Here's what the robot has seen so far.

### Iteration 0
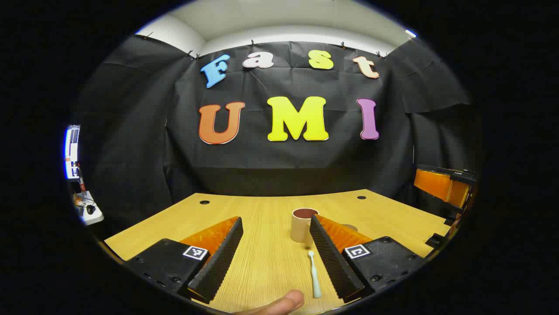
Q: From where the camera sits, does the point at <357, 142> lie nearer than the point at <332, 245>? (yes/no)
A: no
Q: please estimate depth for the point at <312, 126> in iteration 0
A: 70.8 cm
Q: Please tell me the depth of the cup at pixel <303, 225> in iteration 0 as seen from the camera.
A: 29.3 cm

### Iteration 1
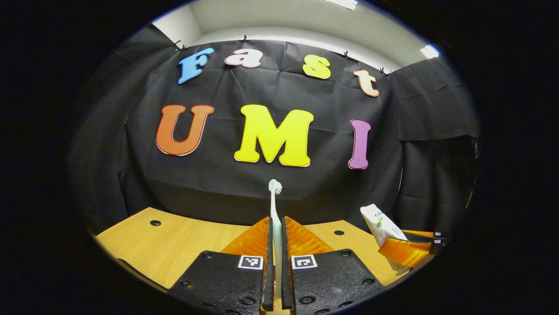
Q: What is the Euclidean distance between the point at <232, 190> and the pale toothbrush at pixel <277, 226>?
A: 44.7 cm
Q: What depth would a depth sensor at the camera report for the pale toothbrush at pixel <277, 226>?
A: 12.5 cm
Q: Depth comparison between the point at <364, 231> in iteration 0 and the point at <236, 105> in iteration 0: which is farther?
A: the point at <236, 105> in iteration 0

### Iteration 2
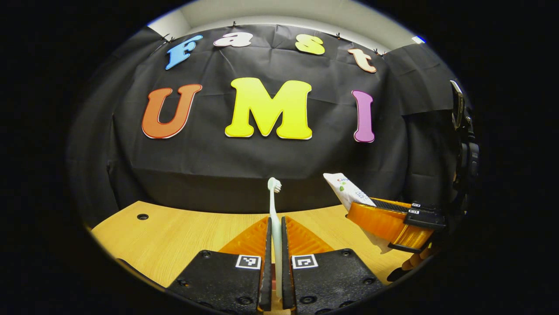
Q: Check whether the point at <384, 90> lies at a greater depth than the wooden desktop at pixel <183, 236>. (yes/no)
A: yes
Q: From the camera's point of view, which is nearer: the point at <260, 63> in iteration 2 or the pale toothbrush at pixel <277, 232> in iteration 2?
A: the pale toothbrush at pixel <277, 232> in iteration 2
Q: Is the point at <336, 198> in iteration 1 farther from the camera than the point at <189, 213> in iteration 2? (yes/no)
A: yes
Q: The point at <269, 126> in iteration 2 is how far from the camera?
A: 48.3 cm
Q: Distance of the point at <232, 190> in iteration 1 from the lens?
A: 52.9 cm
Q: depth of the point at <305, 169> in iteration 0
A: 70.9 cm
